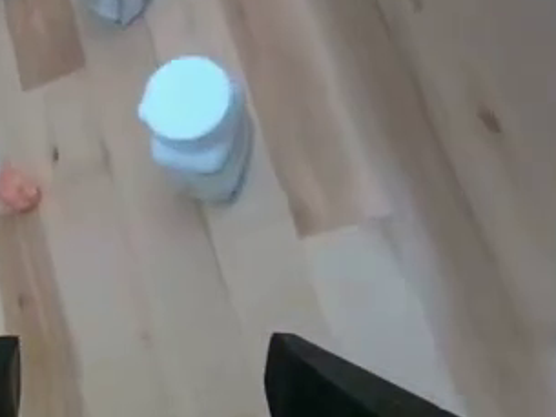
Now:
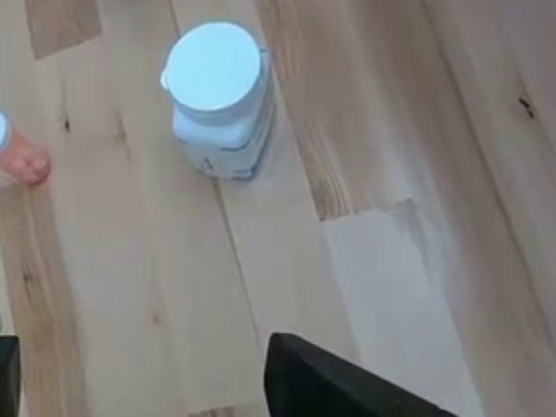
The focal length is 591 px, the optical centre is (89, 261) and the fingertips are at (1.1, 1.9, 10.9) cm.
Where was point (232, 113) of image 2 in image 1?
[208, 140]
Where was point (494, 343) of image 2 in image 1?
[472, 349]
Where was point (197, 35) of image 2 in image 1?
[171, 70]
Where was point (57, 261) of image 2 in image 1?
[50, 284]
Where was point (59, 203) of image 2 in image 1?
[50, 227]
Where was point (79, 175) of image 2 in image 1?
[68, 201]
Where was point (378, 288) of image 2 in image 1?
[359, 301]
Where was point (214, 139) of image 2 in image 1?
[192, 165]
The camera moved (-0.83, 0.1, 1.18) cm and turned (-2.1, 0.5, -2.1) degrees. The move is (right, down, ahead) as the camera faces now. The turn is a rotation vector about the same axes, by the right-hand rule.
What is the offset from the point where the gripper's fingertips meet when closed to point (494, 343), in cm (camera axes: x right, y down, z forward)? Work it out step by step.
In image 1: (472, 349)
Lens distortion: small
With the camera's turn undone = (472, 349) rotated by (2.1, -0.5, 2.1) degrees = (460, 340)
Parallax in x = 460 - 494 = -34 px
Pixels from centre = 460 - 89 = 371 px
Depth = (focal length · move right - pixels from centre · move ahead) / parallax = (591 · (-0.83) - 371 · 1.18) / (-34) = (-490.53 - 437.78) / (-34) = -928.31 / (-34) = 27.3 cm
Right of the camera ≈ 19.0 cm
Down from the camera ≈ 3.8 cm
Offset = (right, down, depth) - fingertips = (19.0, 3.8, 27.3) - (1.1, 1.9, 10.9) = (17.9, 1.9, 16.4) cm
Between the fingers? no
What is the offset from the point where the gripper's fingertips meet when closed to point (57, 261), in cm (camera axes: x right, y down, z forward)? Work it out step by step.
In image 1: (50, 284)
Lens distortion: small
With the camera's turn undone = (50, 284) rotated by (2.1, -0.5, 2.1) degrees = (44, 261)
Parallax in x = 44 - 57 = -13 px
Pixels from centre = 44 - 89 = -45 px
Depth = (focal length · move right - pixels from centre · move ahead) / parallax = (591 · (-0.83) - (-45) · 1.18) / (-13) = (-490.53 - (-53.1)) / (-13) = -437.43 / (-13) = 33.6 cm
Right of the camera = (x - centre x) · depth / focal length = (57 - 89) · 33.6 / 591 = -1.8 cm
Down from the camera = (y - centre y) · depth / focal length = (261 - 261) · 33.6 / 591 = 0.0 cm
Offset = (right, down, depth) - fingertips = (-1.8, 0.0, 33.6) - (1.1, 1.9, 10.9) = (-2.9, -1.9, 22.7) cm
Between the fingers? no
